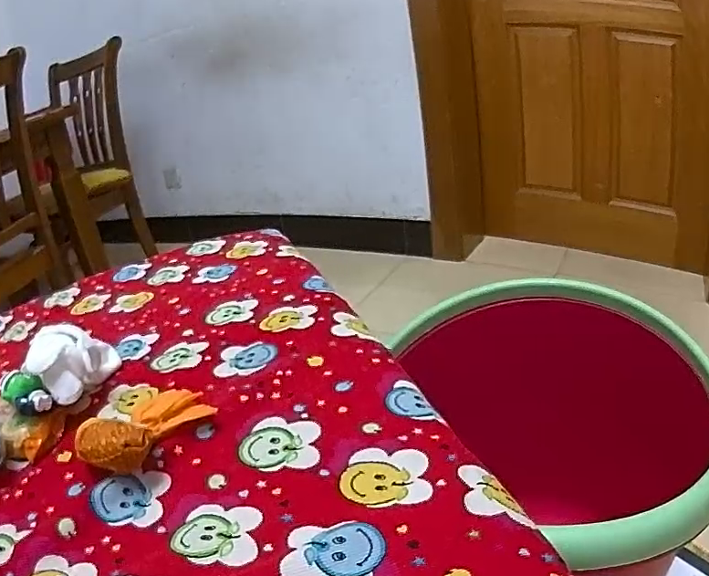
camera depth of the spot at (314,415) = 27 cm
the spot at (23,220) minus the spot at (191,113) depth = -82 cm
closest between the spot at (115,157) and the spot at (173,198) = The spot at (115,157)
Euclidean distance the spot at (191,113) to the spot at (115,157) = 40 cm
